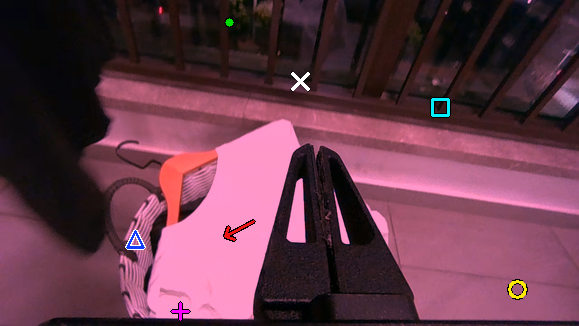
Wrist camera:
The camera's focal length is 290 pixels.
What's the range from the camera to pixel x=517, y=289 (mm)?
873 mm

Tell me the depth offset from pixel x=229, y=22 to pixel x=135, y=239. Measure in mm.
-247 mm

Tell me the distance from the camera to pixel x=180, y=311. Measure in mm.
400 mm

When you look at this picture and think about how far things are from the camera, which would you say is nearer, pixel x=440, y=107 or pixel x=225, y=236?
pixel x=225, y=236

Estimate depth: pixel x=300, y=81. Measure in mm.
866 mm

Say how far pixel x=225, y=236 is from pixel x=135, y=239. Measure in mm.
157 mm

